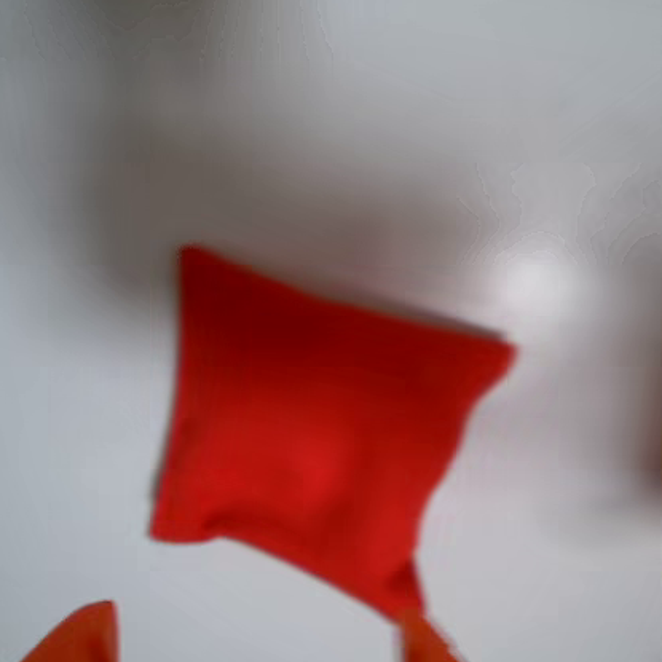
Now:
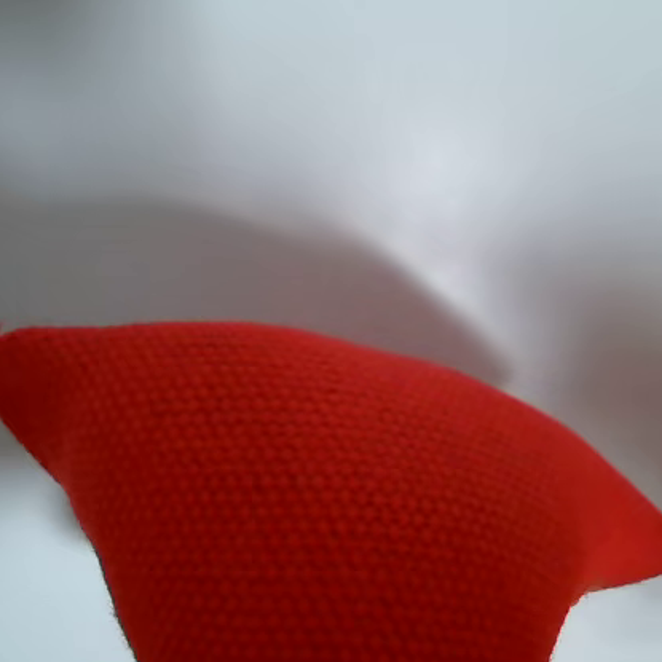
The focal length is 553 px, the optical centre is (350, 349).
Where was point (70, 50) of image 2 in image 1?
[213, 60]
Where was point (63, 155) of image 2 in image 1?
[200, 128]
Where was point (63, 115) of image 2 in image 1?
[203, 102]
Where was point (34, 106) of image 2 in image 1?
[186, 95]
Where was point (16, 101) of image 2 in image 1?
[176, 91]
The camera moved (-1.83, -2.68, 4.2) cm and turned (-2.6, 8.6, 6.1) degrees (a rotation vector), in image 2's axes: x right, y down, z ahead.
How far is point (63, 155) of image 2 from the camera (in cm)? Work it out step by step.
Same point in image 1: (200, 128)
Lens distortion: small
Corrected for the turn = (200, 128) rotated by (2.6, -8.6, -6.1) degrees = (76, 108)
Disparity in y = 108 - 155 = -47 px
Pixels from centre = 108 - 349 = -241 px
Depth = (focal length · move down - pixels from centre · move ahead) / disparity = (553 · (-2.68) - (-241) · 4.2) / (-47) = (-1482.04 - (-1012.2)) / (-47) = -469.84 / (-47) = 10.0 cm
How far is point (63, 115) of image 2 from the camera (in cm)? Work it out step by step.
Same point in image 1: (203, 102)
Lens distortion: small
Corrected for the turn = (203, 102) rotated by (2.6, -8.6, -6.1) degrees = (76, 79)
Disparity in y = 79 - 115 = -36 px
Pixels from centre = 79 - 349 = -270 px
Depth = (focal length · move down - pixels from centre · move ahead) / disparity = (553 · (-2.68) - (-270) · 4.2) / (-36) = (-1482.04 - (-1134)) / (-36) = -348.04 / (-36) = 9.7 cm
